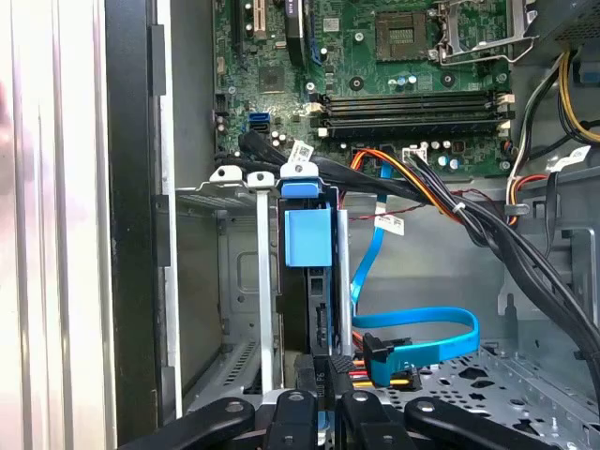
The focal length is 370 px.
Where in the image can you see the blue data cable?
(421, 355)

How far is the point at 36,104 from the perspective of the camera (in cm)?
34.5

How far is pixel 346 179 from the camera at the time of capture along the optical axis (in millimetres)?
246

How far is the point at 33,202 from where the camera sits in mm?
344

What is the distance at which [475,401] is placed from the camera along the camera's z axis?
0.747 feet

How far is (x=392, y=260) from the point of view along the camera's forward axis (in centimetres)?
32.6

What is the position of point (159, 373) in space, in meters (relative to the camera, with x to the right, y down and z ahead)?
(-0.061, 0.063, 0.161)

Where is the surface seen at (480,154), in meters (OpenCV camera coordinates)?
(0.150, -0.063, 0.304)

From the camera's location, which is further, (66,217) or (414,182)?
(66,217)

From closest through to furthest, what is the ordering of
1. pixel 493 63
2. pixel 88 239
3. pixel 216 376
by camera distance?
pixel 216 376 < pixel 493 63 < pixel 88 239

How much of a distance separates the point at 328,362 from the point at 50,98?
358 mm

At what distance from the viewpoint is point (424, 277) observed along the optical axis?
0.324 m

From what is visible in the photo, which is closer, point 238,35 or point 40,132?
point 238,35

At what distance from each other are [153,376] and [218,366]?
111 mm

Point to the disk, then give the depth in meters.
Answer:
[308,271], 0.175 meters

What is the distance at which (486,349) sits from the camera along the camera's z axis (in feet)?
1.023

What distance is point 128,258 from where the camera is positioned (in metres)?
0.159

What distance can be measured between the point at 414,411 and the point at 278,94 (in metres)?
0.270

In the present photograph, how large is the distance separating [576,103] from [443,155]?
0.123 metres
